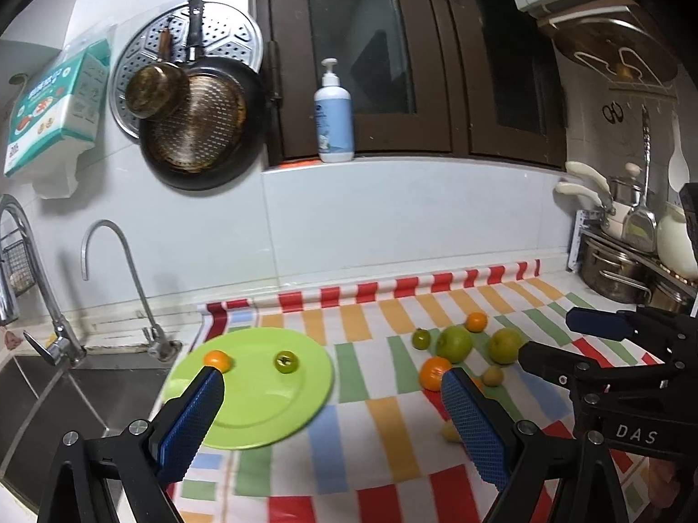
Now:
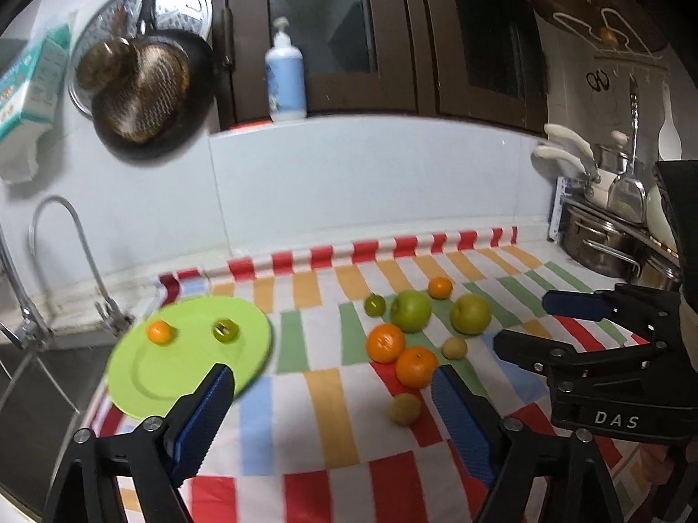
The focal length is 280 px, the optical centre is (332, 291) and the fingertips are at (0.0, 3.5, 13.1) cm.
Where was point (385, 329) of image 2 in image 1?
[436, 362]
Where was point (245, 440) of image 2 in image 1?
[317, 462]
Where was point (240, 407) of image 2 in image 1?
[309, 433]
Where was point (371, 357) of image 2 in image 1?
[423, 386]
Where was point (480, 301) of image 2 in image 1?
[513, 335]
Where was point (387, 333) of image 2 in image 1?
[438, 365]
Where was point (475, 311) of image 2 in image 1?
[509, 344]
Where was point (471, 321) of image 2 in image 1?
[505, 352]
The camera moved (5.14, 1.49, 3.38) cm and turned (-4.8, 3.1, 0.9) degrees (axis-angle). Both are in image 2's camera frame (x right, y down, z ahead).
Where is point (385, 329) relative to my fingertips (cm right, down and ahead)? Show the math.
In image 1: (436, 362)
Lens distortion: too large to triangulate
Depth ≈ 27.4 cm
Right of the camera = (x - centre x) × depth / focal length = (385 - 332) × 27.4 / 280 = 5.2 cm
Down from the camera = (y - centre y) × depth / focal length = (329 - 291) × 27.4 / 280 = 3.7 cm
From the fingertips = (right, down, depth) - fingertips = (5.2, 3.7, 27.4) - (0.0, 3.5, 13.1) = (5.2, 0.2, 14.3) cm
Would the fingertips close on that exact spot? no
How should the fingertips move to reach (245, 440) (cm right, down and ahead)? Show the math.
In image 1: (317, 462)
Lens distortion: too large to triangulate
Depth ≈ 21.1 cm
Right of the camera ≈ -7.6 cm
Down from the camera ≈ 13.0 cm
From the fingertips = (right, down, depth) - fingertips = (-7.6, 13.0, 21.1) - (0.0, 3.5, 13.1) = (-7.6, 9.5, 8.0) cm
Would the fingertips close on that exact spot? no
